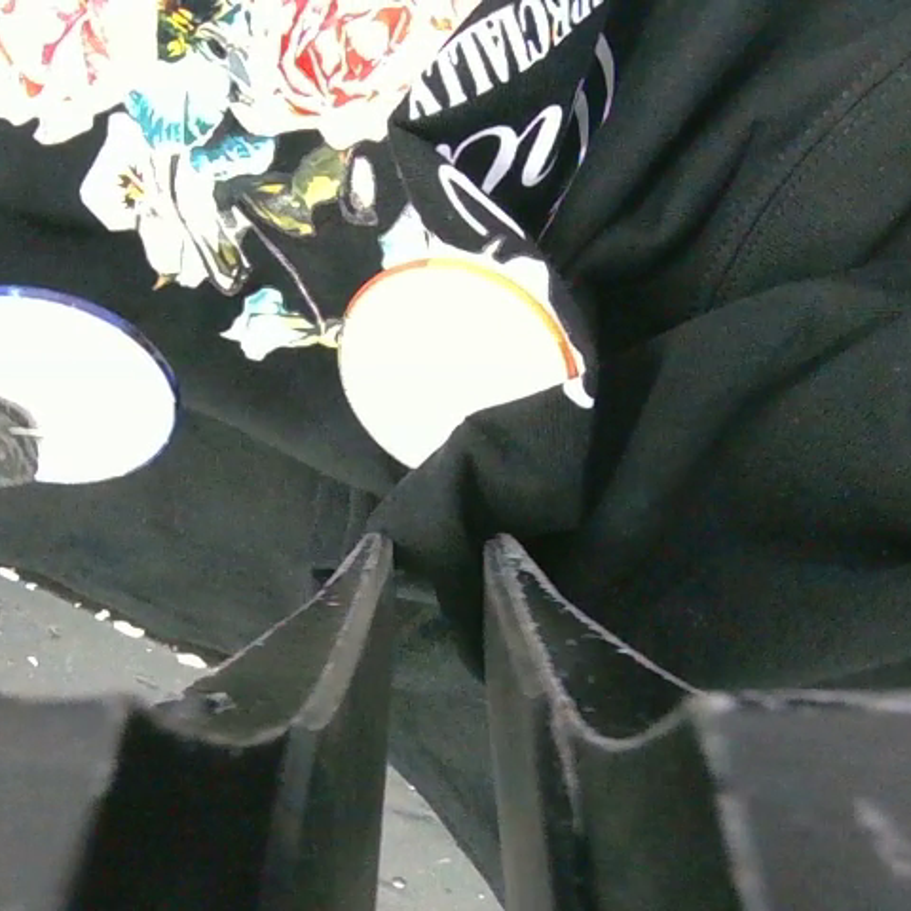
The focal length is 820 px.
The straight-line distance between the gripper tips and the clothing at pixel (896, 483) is 8 cm.
